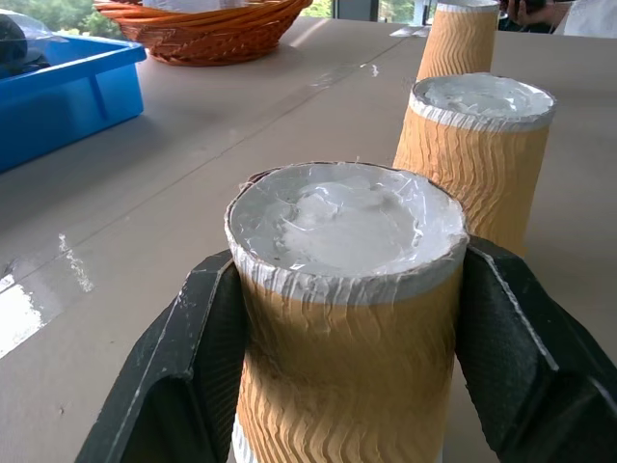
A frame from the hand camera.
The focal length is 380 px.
The camera is separated from the spot at pixel (541, 106) by 13.5 centimeters.
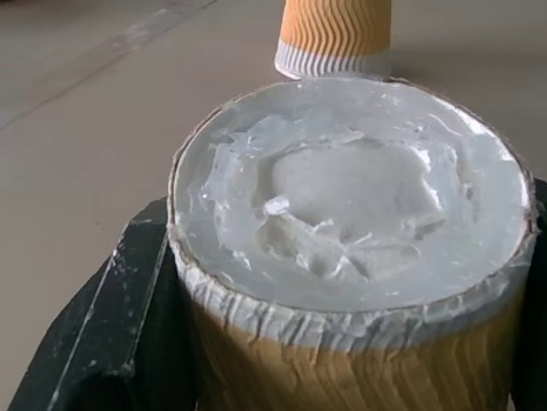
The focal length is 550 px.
The camera is separated from the spot at pixel (142, 99) by 28.4 centimeters.
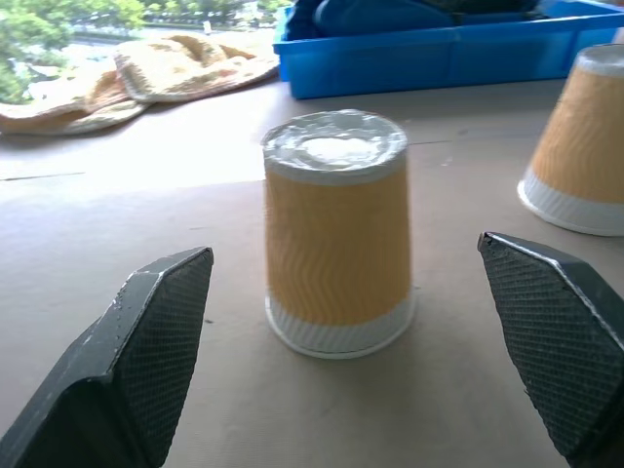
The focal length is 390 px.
The camera is separated from the spot at pixel (213, 197) by 27.7 centimeters.
